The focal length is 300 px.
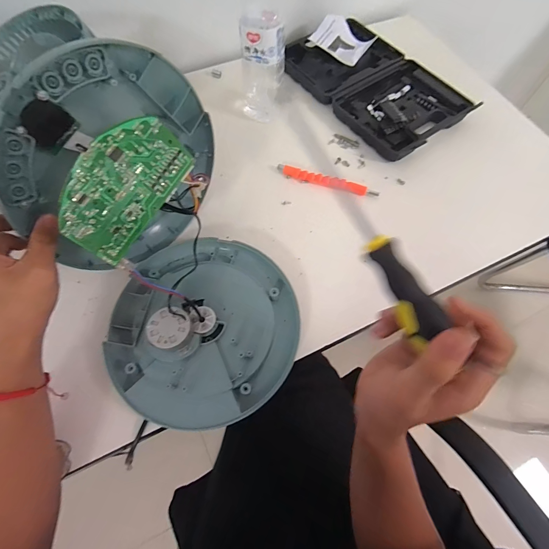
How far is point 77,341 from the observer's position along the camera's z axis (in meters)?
0.40

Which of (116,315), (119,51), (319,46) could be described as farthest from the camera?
(319,46)

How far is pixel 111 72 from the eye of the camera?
11.39 inches

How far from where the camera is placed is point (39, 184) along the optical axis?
0.957 feet

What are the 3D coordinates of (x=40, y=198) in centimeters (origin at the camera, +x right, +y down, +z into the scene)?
(-23.0, -7.5, 29.9)

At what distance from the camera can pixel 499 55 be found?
3.079 feet

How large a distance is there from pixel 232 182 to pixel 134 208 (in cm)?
22.6

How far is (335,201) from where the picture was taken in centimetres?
48.2

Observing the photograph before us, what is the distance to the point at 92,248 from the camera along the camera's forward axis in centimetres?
28.7

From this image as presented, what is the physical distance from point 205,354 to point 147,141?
0.798 ft

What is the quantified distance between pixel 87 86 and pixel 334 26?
0.54 m

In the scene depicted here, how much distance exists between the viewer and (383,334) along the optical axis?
0.25 meters

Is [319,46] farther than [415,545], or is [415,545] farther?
[319,46]

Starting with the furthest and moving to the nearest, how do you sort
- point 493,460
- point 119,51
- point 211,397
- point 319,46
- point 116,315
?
point 319,46
point 493,460
point 116,315
point 211,397
point 119,51

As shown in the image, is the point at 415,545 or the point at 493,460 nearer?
the point at 415,545

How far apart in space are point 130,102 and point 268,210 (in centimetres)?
23.0

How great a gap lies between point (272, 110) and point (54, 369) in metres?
0.54

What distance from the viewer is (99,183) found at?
279 millimetres

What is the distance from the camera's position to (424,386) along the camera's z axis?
0.20 m

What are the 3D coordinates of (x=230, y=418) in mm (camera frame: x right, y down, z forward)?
(-50, 163, 342)

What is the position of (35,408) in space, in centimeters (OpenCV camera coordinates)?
(-24.6, 13.8, 31.2)

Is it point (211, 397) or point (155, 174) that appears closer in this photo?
point (155, 174)

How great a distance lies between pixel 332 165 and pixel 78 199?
391 millimetres
